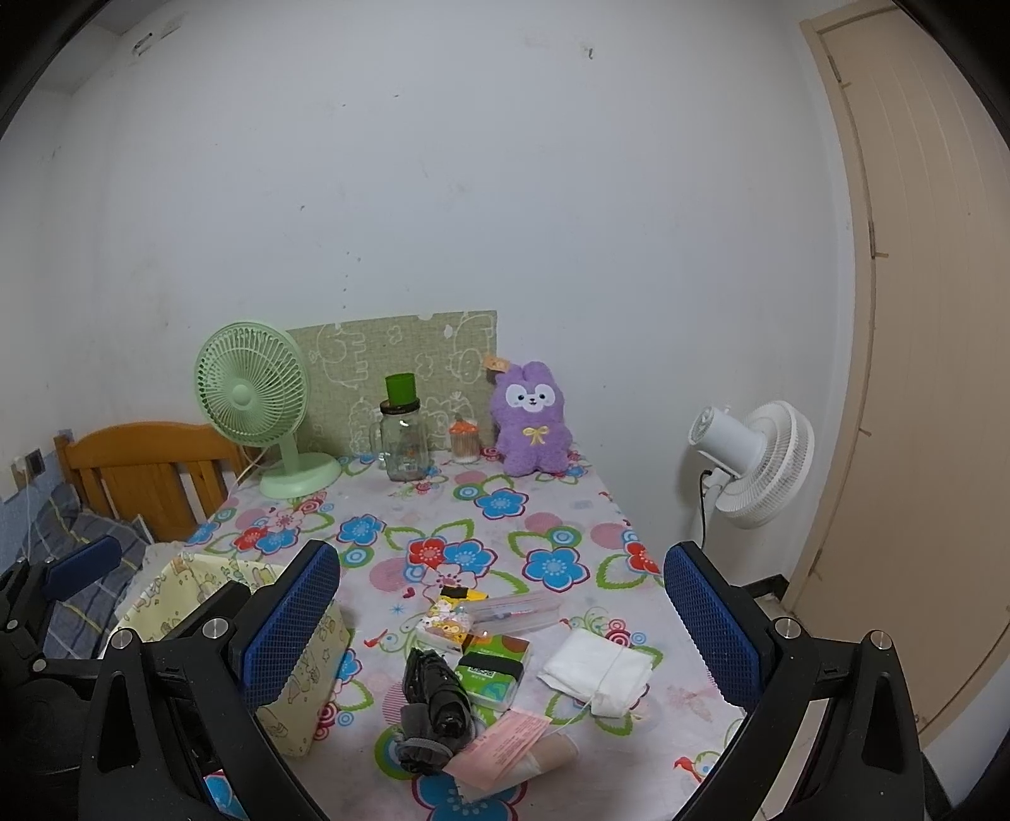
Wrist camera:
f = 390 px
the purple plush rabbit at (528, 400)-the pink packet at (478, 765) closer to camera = pink packet
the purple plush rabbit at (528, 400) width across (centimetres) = 12.1
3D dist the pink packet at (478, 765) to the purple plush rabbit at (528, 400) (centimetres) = 58.6
